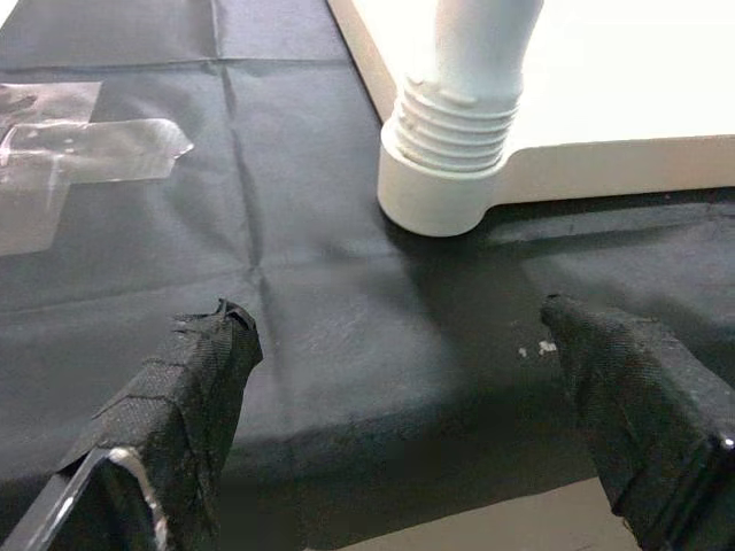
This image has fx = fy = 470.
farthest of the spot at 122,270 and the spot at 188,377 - The spot at 122,270.
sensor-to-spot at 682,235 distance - 0.258 m.
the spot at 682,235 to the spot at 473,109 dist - 0.162 m.
